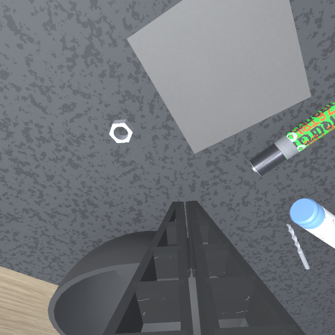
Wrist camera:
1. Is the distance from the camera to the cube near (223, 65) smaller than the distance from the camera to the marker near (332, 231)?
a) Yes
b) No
a) Yes
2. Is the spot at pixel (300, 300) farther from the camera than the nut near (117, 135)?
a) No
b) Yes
b) Yes
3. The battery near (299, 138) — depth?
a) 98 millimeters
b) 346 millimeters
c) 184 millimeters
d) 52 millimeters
a) 98 millimeters
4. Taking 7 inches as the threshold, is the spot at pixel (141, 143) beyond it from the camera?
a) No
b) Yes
a) No
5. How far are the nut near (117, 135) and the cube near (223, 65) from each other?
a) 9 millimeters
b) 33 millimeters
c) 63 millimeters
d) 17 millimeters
c) 63 millimeters
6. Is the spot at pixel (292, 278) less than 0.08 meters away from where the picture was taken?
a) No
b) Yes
a) No
